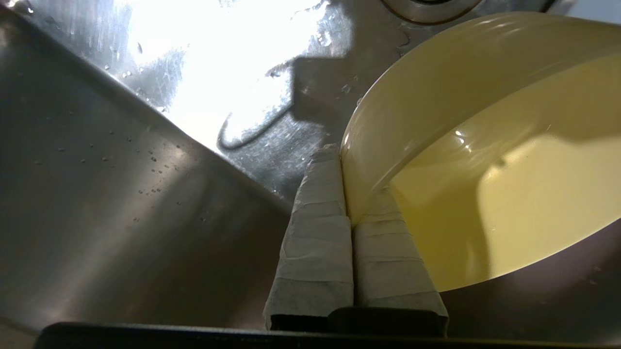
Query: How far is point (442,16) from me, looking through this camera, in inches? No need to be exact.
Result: 10
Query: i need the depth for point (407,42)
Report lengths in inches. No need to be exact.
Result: 11
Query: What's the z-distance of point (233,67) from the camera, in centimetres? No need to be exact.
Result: 28
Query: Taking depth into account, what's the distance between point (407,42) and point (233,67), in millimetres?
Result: 158
